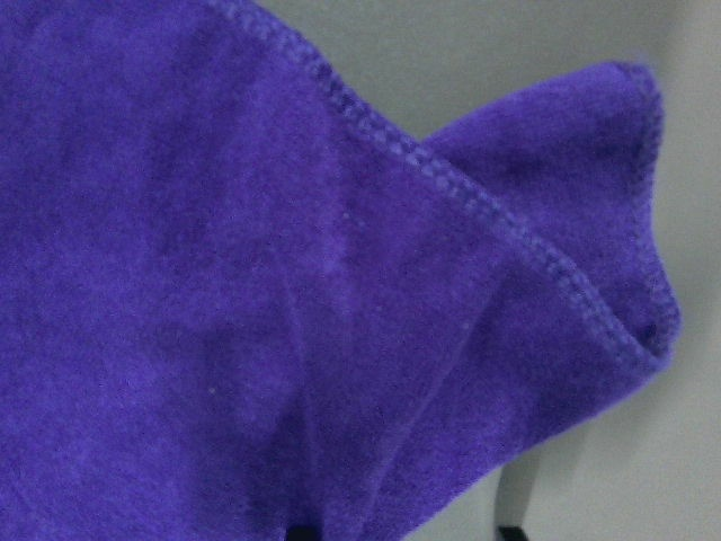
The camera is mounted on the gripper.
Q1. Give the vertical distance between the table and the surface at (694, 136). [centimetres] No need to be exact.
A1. 0 centimeters

